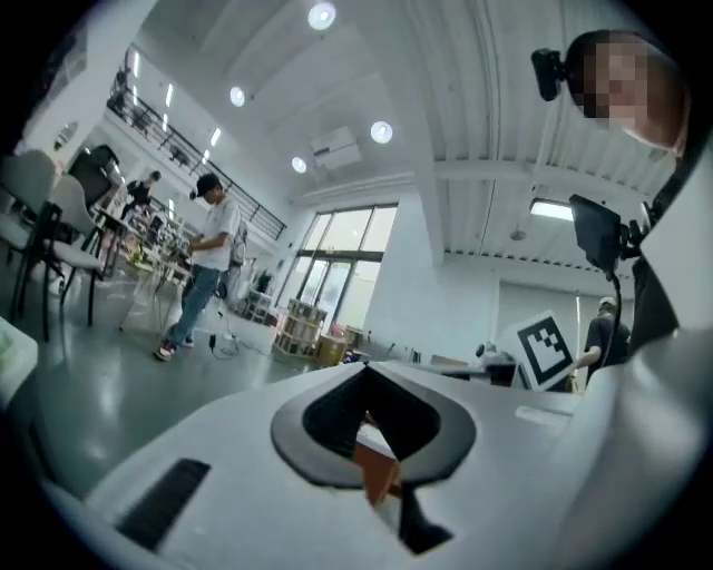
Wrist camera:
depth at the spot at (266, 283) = 17 ft
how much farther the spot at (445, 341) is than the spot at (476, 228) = 1 ft
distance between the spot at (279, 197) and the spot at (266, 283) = 12 ft
